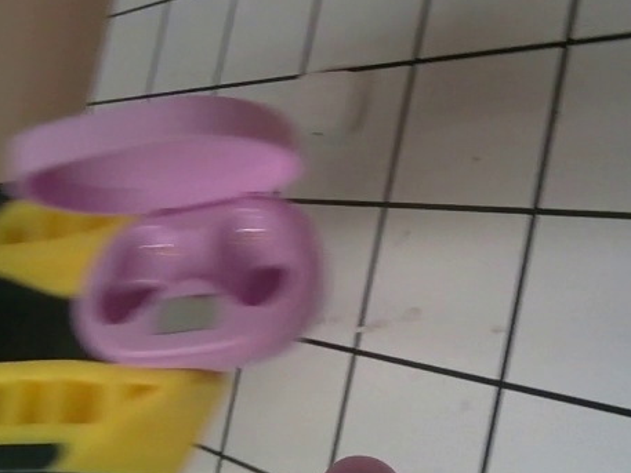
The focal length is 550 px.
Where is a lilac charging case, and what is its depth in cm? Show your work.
Position in the image: (209, 284)
Edges: (144, 104), (193, 367)
Span in the image = √((193 - 144)² + (367 - 104)²) = 268 px
Real span ≈ 5.3 cm
Distance = focal length × real span / span in the image = 550 × 5.3 / 268 = 10.9 cm
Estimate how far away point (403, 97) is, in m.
0.369
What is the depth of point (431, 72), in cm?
36.0
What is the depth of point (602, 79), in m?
0.298
